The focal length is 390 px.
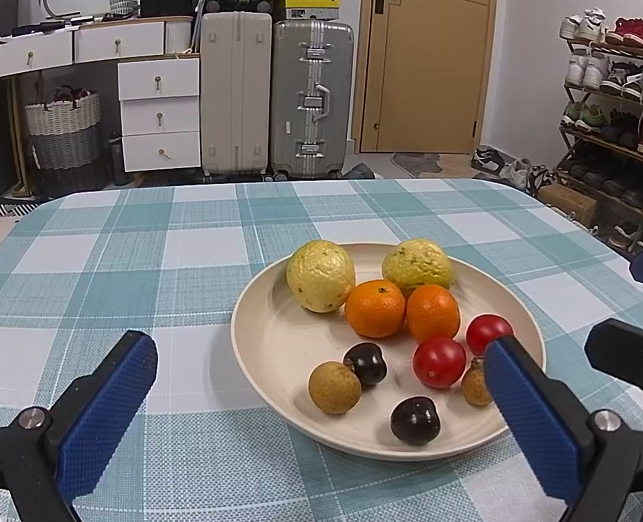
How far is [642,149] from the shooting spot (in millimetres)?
1338

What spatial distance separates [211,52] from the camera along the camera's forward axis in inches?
59.86

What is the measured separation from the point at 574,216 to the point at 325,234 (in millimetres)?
1714

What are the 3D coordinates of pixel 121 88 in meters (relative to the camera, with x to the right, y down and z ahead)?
(-0.938, -0.783, 1.532)

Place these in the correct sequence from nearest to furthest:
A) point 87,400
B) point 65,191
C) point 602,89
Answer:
point 87,400, point 602,89, point 65,191

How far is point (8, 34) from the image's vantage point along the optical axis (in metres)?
1.199

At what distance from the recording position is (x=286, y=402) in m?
0.240

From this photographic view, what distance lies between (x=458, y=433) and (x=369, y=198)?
389 mm

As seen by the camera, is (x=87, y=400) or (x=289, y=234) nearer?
(x=87, y=400)

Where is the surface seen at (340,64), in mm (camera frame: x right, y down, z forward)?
(85, -873, 1594)

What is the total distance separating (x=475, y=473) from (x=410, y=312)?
130 mm

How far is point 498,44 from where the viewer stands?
7.733ft

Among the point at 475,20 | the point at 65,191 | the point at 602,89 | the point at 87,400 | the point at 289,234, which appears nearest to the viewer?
the point at 87,400

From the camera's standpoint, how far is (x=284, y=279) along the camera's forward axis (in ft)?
1.107

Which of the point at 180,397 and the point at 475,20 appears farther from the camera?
the point at 475,20

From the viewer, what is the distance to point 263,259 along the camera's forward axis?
39.7 cm

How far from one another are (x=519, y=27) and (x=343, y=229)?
2.684 meters

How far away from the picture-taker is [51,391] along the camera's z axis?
21.5cm

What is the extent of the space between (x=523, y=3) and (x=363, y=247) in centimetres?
280.0

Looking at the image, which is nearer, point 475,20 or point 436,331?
point 436,331

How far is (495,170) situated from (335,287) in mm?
2490

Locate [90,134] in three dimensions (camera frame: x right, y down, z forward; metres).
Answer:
(-1.123, -0.586, 1.593)

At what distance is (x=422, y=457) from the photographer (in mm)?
187
